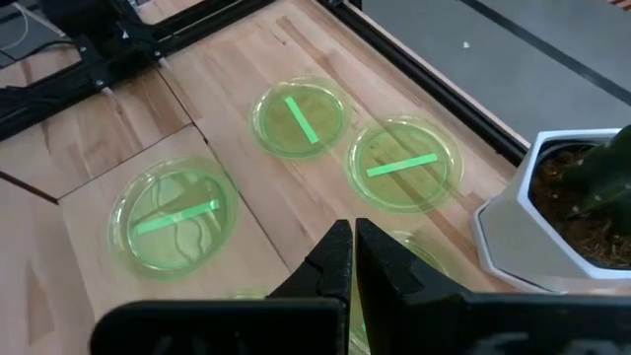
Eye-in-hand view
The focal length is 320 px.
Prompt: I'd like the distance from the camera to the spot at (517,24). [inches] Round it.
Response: Looks like 71 inches.

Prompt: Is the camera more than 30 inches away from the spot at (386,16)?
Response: Yep.

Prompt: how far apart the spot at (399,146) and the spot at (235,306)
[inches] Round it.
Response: Looks like 18 inches.

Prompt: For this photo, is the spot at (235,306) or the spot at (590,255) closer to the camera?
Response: Should be the spot at (235,306).

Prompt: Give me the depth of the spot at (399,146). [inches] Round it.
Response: Its depth is about 18 inches.

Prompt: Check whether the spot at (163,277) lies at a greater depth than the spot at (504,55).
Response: Nope.

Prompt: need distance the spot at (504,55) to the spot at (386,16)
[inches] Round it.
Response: That's roughly 27 inches.

